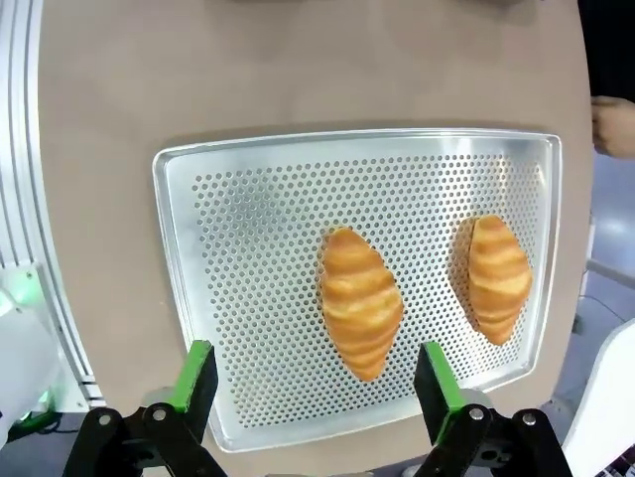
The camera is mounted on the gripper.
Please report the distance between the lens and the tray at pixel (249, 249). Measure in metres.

0.296

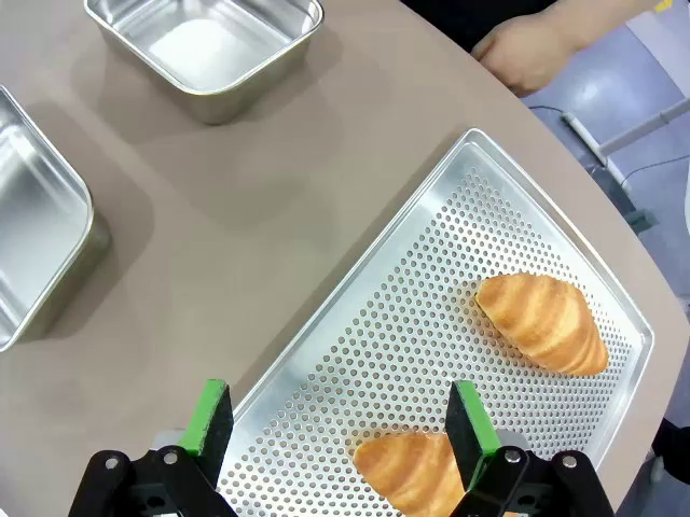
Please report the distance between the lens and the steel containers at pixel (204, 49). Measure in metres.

0.280

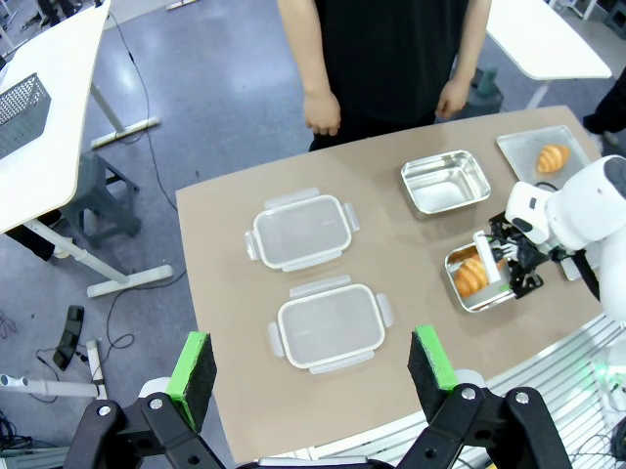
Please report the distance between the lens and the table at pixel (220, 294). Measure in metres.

0.685

